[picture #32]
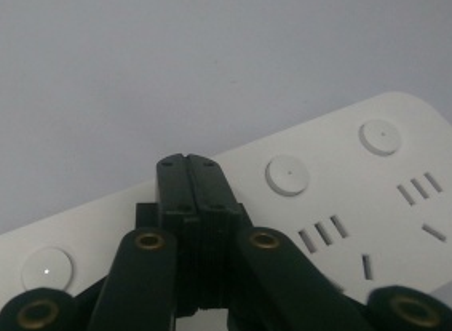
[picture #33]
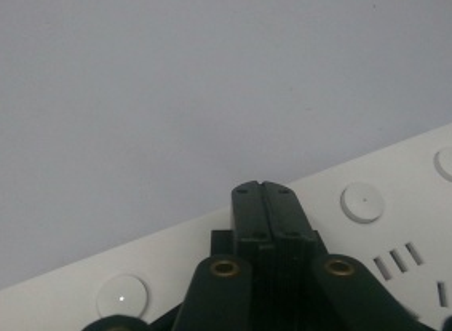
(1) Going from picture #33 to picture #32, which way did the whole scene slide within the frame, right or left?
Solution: left
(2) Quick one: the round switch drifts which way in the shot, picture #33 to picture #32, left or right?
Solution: left
